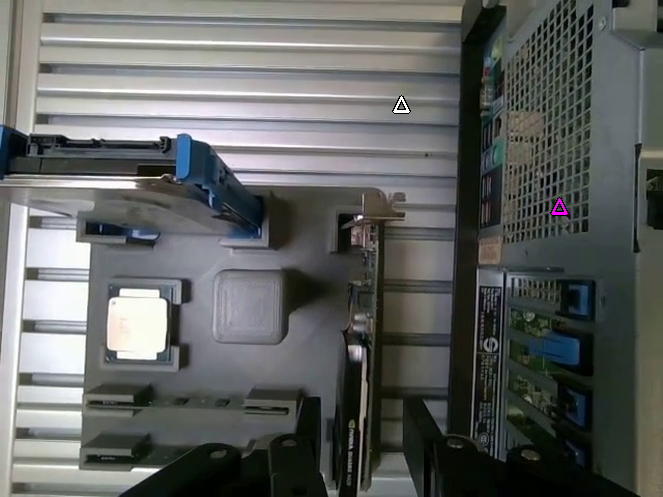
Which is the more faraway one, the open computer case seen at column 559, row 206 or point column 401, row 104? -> Point column 401, row 104.
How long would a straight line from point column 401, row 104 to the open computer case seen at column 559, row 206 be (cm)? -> They're about 16.6 centimeters apart.
